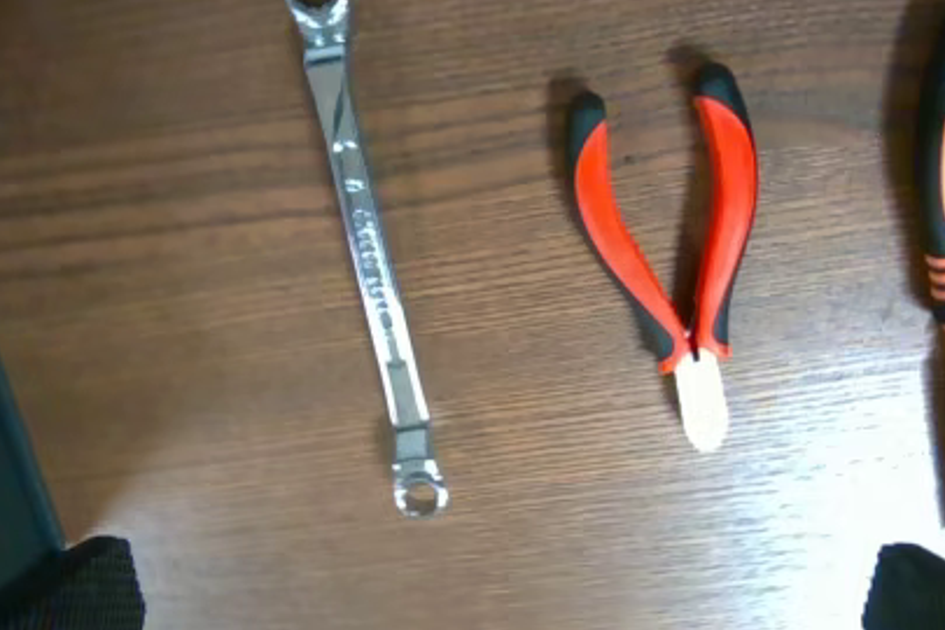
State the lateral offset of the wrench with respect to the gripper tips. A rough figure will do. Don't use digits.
Left: five centimetres.

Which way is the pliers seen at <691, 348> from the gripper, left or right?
Right.

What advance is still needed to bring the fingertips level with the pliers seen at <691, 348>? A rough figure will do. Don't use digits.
Twelve centimetres.

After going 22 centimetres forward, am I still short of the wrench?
No.

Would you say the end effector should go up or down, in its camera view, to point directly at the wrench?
Up.

